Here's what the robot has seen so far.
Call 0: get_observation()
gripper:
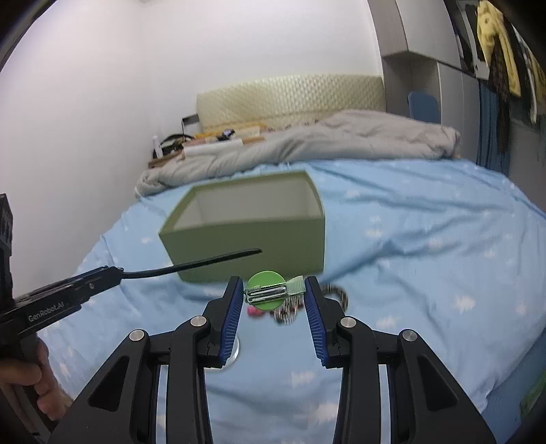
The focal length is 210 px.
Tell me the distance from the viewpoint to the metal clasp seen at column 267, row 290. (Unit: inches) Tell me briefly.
4.7 inches from the camera.
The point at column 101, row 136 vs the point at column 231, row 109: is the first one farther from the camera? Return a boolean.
False
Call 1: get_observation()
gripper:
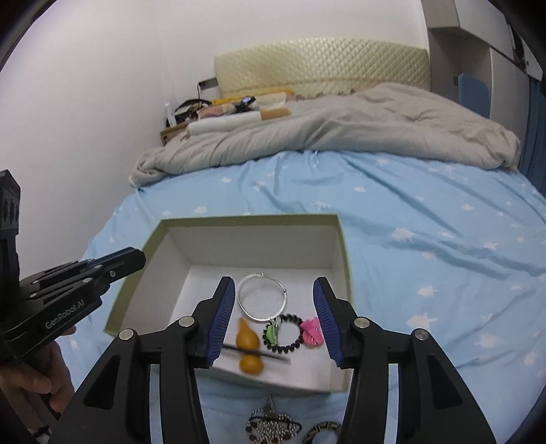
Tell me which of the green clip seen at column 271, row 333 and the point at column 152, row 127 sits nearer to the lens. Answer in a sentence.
The green clip seen at column 271, row 333 is closer.
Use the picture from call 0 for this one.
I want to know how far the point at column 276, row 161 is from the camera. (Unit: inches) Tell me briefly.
Looks like 32.2 inches.
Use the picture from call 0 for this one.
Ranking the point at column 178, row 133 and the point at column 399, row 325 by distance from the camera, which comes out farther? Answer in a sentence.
I think the point at column 178, row 133.
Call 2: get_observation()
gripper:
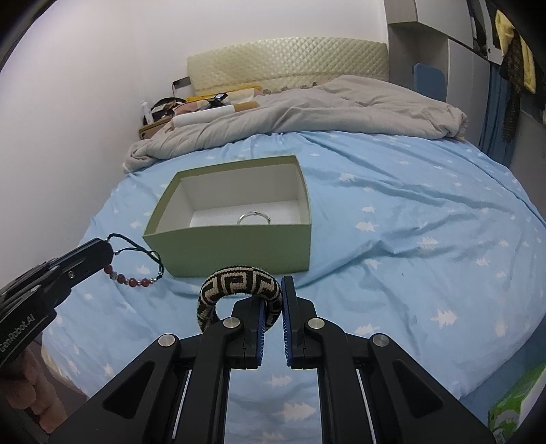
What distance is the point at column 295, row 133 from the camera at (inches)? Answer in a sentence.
It's roughly 28.3 inches from the lens.
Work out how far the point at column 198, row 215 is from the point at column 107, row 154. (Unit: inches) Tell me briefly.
47.9 inches or so.
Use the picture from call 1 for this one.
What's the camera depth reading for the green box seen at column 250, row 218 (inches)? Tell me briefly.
About 9.9 inches.
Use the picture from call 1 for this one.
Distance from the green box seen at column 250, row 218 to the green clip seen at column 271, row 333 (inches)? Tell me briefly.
Somewhere around 5.6 inches.
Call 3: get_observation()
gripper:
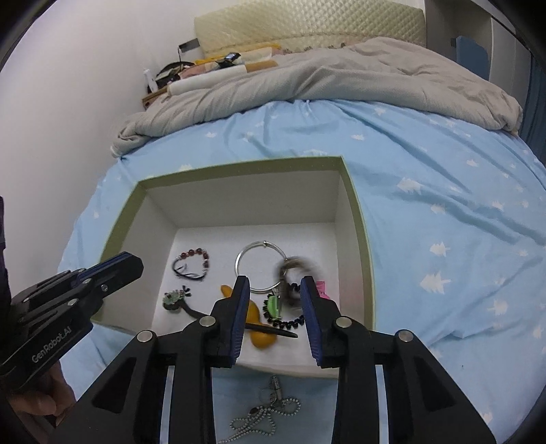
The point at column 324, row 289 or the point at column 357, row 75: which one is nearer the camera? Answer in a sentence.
It looks like the point at column 324, row 289 is nearer.
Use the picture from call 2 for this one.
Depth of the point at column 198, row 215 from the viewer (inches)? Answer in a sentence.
The depth is 17.8 inches.
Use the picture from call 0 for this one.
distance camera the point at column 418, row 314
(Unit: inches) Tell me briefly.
Around 8.3 inches.
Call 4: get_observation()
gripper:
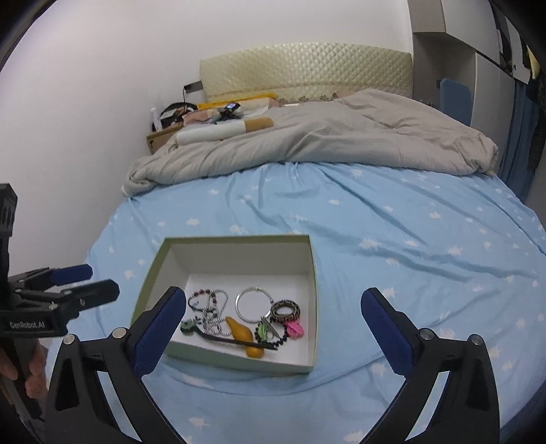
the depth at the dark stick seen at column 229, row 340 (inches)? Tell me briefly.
About 11.2 inches.
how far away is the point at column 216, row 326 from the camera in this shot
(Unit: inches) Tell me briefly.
12.7 inches, roughly.
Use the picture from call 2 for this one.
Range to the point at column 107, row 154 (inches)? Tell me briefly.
Depth: 41.1 inches.
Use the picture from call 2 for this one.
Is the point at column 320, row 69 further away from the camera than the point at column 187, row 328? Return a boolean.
True
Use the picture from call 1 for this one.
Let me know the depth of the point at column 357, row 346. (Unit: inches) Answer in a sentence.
The camera is 2.3 inches from the point at column 357, row 346.
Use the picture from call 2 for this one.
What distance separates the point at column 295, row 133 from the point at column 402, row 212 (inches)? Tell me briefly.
19.6 inches
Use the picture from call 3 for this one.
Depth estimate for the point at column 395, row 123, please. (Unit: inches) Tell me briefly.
14.9 inches, roughly.
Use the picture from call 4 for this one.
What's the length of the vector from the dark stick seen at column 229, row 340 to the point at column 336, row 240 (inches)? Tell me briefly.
Best guess: 10.9 inches.
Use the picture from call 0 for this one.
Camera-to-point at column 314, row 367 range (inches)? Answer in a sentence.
It's roughly 7.5 inches from the lens.
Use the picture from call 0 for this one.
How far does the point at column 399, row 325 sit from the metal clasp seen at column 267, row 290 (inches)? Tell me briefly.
Somewhere around 8.2 inches.
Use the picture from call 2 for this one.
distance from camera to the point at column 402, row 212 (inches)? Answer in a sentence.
It's roughly 15.0 inches from the lens.
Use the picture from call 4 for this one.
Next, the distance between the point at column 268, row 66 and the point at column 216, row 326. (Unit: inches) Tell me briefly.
Approximately 67.0 inches.
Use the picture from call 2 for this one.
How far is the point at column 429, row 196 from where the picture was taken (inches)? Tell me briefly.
About 15.4 inches from the camera.
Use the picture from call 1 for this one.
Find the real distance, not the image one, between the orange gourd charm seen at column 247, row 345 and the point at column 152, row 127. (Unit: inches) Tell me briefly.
Estimated: 65.4 inches.
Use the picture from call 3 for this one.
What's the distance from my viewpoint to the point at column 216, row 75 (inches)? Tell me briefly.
24.3 inches, roughly.
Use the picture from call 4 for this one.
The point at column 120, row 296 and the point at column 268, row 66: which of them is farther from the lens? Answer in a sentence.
My answer is the point at column 268, row 66.
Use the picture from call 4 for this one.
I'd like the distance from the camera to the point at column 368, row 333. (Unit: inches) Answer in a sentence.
I'd say 10.8 inches.
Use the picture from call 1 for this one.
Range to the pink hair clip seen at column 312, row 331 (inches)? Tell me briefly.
Depth: 8.9 inches.
